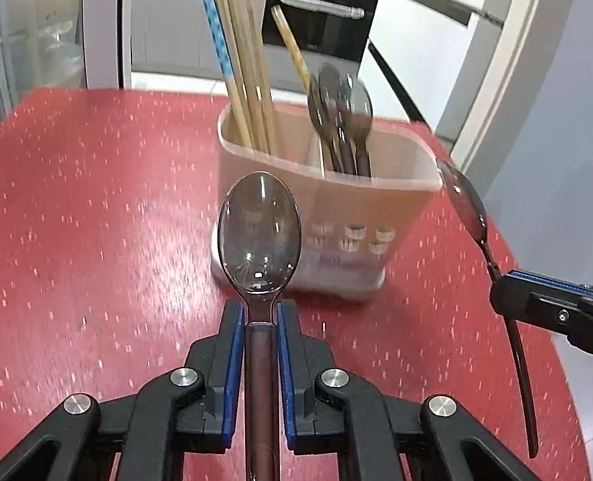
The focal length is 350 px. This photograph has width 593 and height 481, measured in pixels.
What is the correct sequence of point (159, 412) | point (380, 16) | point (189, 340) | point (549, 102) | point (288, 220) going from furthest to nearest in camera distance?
point (380, 16) > point (549, 102) > point (189, 340) > point (288, 220) > point (159, 412)

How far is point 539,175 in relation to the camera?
1.634ft

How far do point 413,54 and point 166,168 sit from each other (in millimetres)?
736

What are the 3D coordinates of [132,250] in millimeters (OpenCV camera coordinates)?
(-146, 10, 286)

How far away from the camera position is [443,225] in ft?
1.337

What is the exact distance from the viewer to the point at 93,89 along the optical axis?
0.488 m

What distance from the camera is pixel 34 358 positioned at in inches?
7.61

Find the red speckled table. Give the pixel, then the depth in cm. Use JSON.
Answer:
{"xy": [60, 230], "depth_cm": 27.8}

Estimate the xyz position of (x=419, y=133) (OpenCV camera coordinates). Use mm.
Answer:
(227, -190, 582)

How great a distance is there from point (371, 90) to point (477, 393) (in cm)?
112.7

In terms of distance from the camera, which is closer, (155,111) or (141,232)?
(141,232)

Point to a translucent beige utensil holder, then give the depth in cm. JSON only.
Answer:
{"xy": [386, 203], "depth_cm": 22.2}

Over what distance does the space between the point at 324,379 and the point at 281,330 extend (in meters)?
0.026

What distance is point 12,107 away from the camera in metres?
0.533

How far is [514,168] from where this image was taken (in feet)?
1.701

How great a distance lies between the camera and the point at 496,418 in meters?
0.240

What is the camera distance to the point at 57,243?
268 millimetres

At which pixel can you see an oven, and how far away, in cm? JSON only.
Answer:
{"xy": [319, 23], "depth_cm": 160.3}

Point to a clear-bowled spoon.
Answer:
(260, 230)

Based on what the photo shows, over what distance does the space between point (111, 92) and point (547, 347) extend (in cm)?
72.7
